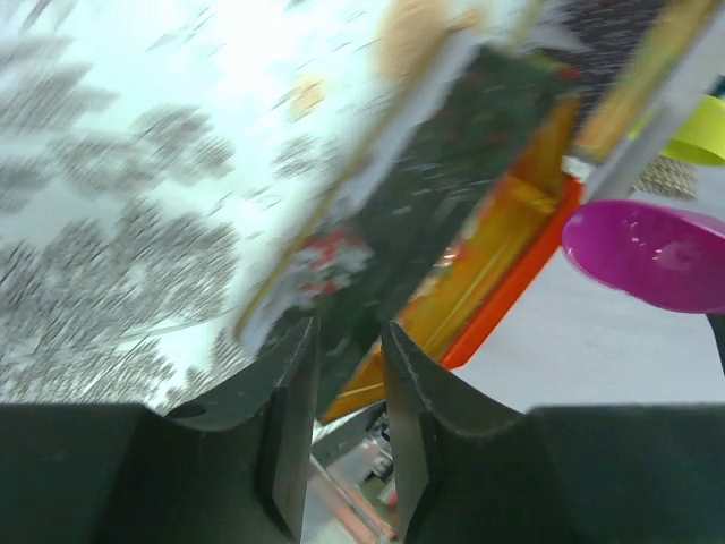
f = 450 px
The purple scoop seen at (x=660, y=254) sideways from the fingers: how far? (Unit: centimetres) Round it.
Right 17 cm.
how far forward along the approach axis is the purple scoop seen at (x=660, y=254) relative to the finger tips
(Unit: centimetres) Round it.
9 cm.
